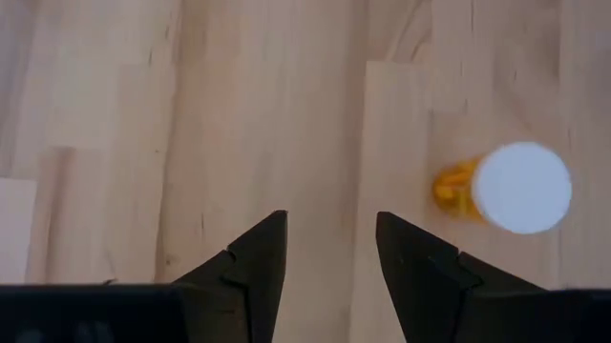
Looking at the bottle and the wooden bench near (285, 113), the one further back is the wooden bench.
